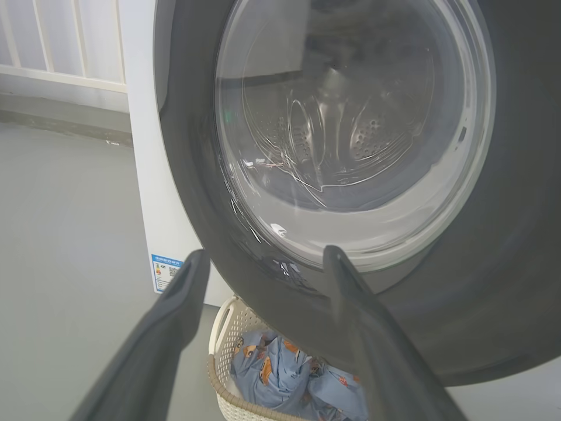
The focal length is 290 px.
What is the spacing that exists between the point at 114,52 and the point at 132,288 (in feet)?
3.63

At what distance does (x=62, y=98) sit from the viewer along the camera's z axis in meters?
1.44

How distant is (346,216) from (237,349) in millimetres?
314

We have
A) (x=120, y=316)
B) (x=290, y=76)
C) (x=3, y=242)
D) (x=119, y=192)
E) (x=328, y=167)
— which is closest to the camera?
(x=290, y=76)

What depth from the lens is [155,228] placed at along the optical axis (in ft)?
1.75

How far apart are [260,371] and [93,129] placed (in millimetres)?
1369

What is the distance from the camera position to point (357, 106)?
0.42 meters

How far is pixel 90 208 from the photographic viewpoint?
906 mm

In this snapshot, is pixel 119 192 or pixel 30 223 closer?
pixel 30 223

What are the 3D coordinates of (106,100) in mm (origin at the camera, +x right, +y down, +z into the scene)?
(-877, -551, 1433)

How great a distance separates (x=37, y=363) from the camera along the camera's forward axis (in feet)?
1.58

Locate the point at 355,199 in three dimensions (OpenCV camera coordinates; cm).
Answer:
(12.3, -1.7, 48.0)

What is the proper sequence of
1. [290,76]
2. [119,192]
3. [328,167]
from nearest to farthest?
[290,76], [328,167], [119,192]

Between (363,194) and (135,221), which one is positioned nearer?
(363,194)

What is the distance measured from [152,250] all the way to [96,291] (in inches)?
8.45

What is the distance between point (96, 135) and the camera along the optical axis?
1.34 meters

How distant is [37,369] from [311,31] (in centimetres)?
70.2

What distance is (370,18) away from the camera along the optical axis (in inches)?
13.75

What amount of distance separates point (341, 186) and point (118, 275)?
22.81 inches

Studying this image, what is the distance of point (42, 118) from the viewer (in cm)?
131.6

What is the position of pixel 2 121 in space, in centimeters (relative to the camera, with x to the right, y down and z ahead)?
(-141.4, -45.7, 139.4)

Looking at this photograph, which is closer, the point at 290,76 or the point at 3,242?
the point at 290,76

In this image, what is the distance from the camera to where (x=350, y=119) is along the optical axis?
42.8cm
